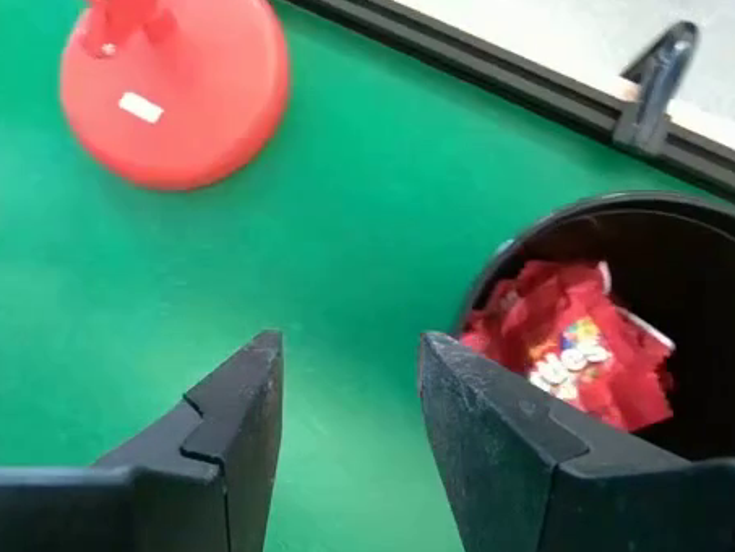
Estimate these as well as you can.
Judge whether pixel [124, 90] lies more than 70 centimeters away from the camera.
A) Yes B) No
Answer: B)
